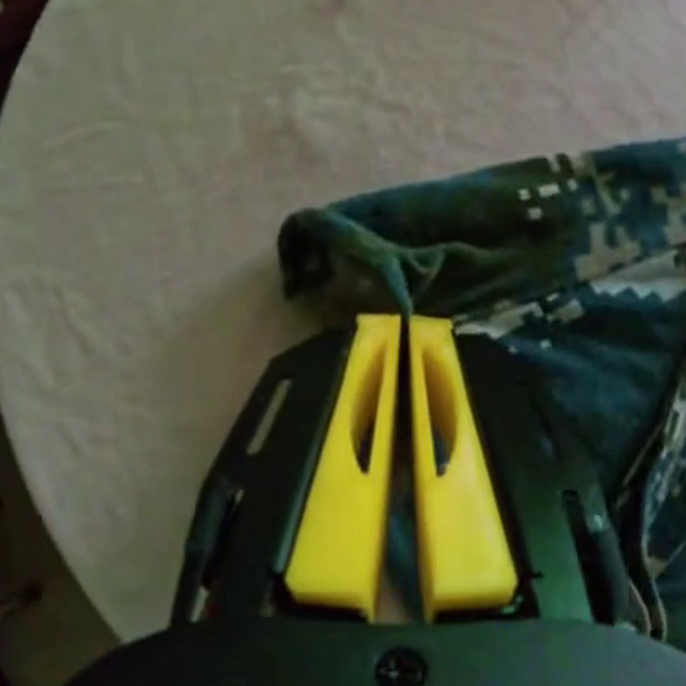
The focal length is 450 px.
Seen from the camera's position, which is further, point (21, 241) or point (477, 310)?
point (21, 241)

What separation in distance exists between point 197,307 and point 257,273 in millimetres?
34

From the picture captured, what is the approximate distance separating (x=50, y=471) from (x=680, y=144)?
1.279ft

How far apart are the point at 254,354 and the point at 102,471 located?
10.6cm

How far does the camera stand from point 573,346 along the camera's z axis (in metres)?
0.192

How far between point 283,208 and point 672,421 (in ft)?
0.716

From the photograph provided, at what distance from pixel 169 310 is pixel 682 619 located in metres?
0.303

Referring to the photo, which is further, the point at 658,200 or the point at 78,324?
the point at 78,324

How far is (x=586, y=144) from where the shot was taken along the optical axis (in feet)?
0.636

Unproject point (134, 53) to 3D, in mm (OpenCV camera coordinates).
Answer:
(-139, -180, 236)

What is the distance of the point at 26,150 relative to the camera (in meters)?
0.242

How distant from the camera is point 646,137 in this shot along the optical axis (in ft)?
0.620

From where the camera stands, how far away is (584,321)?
19.2cm

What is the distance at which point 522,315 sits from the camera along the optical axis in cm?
19.8

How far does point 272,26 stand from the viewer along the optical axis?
0.223m

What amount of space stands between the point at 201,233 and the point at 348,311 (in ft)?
0.279

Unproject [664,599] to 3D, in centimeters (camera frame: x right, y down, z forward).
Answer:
(15.2, 12.9, 16.1)

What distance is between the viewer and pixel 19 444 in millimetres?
225

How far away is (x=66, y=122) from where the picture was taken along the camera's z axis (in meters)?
0.239

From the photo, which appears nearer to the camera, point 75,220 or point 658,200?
point 658,200

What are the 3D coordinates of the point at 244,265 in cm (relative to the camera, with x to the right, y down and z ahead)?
(-4.8, -3.7, 21.2)
